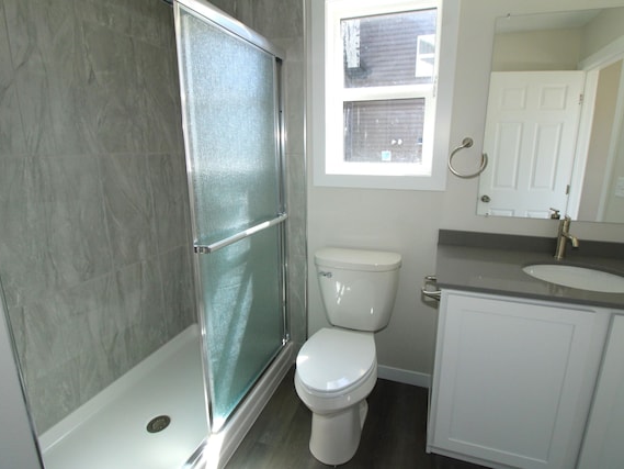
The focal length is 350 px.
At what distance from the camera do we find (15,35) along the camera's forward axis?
1428 millimetres

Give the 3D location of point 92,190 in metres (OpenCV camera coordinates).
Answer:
(-1.08, -0.22, 1.79)

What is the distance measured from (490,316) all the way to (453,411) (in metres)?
0.47

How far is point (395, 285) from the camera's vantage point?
5.82 ft

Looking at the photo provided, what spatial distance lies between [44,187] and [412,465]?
6.64ft

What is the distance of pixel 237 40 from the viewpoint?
1.54m

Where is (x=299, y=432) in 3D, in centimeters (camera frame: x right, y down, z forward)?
(-6, 97, 174)

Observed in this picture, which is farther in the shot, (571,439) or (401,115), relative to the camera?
(401,115)

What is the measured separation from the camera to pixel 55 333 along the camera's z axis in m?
1.66

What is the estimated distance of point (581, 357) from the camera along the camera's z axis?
124cm

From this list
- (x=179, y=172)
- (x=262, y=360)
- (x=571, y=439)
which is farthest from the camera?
(x=179, y=172)

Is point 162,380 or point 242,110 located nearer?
point 242,110

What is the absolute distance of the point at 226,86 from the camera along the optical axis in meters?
1.50

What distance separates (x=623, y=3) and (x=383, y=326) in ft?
5.77

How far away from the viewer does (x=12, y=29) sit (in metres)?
1.42

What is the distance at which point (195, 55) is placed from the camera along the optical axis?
4.21 ft

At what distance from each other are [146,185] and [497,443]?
2.19m

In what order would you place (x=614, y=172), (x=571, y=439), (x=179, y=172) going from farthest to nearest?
(x=179, y=172), (x=614, y=172), (x=571, y=439)

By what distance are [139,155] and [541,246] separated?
2.18m

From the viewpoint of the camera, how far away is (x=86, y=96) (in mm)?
1725

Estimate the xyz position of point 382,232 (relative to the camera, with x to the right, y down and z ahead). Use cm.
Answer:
(39, -1, 193)

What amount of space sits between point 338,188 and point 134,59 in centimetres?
131
